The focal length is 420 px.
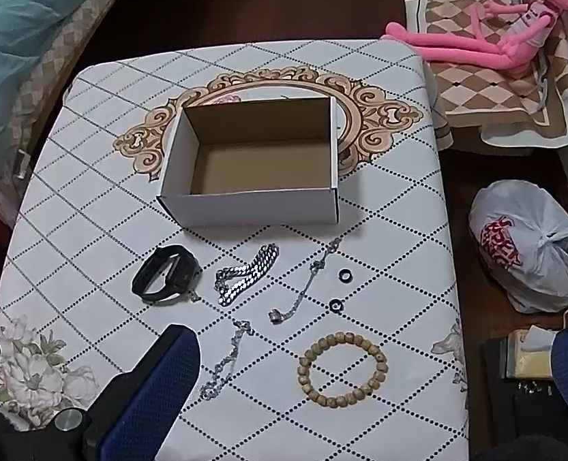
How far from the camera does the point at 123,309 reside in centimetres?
44.1

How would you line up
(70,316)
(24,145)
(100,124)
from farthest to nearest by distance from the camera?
(24,145)
(100,124)
(70,316)

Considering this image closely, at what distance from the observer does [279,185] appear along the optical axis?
477 mm

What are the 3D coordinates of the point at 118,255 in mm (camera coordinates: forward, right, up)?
(471, -198, -31)

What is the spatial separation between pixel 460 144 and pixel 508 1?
0.443m

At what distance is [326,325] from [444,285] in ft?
0.411

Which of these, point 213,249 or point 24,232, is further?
point 24,232

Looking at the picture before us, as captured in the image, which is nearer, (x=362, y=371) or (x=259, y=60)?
(x=362, y=371)

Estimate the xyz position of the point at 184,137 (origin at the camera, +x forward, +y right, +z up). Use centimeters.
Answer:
(47.0, -11.8, 10.5)

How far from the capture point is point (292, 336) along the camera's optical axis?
1.318 ft

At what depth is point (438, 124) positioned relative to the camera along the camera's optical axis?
67.1 centimetres

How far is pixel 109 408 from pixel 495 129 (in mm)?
858

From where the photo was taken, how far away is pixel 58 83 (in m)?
0.765

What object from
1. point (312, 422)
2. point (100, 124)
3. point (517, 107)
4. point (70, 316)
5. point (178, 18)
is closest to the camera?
point (312, 422)

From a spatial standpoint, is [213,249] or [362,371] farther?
[213,249]

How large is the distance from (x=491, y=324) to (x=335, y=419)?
565 mm

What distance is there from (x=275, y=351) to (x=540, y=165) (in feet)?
2.837

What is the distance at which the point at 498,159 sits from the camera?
3.078 ft

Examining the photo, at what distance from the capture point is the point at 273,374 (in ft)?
1.270

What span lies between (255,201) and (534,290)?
23.43 inches

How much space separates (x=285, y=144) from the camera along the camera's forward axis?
50.2 cm

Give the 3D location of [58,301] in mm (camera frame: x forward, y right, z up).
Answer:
(456, -280, -87)

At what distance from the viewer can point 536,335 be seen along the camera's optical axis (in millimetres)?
654
